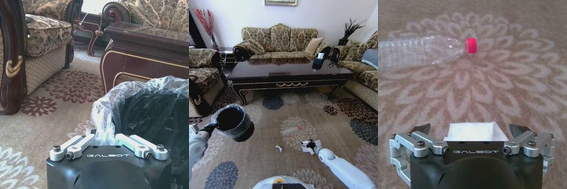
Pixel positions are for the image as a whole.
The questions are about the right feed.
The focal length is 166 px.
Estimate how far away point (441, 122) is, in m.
0.270
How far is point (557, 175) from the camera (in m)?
0.221
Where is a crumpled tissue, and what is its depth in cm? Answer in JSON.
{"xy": [474, 131], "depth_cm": 25.1}
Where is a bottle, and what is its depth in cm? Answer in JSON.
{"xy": [413, 50], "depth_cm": 35.8}
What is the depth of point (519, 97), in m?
0.299
